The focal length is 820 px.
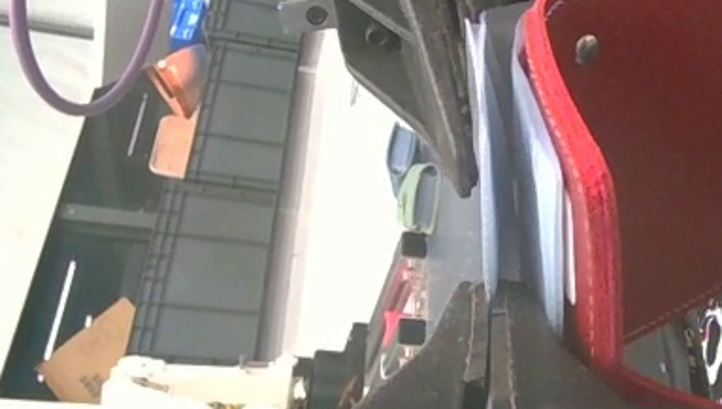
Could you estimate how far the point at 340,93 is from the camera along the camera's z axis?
9.599 feet

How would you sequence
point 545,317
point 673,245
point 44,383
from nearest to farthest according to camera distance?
point 545,317
point 673,245
point 44,383

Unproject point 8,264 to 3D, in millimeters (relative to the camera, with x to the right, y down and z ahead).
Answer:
(-1122, 194, 2884)

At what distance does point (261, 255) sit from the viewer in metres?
2.586

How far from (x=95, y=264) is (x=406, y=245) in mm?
2171

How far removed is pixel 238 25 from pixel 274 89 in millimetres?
310

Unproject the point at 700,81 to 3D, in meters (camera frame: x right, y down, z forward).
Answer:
(0.063, -0.023, 0.143)

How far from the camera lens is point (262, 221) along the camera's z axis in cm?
264.3

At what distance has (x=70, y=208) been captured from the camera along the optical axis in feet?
9.866

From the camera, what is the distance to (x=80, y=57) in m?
3.324

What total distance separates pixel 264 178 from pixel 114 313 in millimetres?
604

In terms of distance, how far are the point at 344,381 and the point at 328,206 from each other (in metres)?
1.555

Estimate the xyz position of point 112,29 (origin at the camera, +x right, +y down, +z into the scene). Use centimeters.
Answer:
(-32.5, -23.5, 115.7)

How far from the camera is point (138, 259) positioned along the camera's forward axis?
9.579 feet

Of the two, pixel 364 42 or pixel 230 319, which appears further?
pixel 230 319

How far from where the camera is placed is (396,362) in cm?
89.7

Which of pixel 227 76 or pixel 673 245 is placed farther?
pixel 227 76

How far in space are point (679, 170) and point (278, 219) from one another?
251.5cm

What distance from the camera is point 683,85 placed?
0.471 ft

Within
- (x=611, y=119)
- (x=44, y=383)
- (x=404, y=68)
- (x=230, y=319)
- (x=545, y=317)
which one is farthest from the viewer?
(x=44, y=383)

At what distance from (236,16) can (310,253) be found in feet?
3.285

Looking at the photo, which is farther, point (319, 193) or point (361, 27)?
point (319, 193)

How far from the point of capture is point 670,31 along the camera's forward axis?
13.6 cm
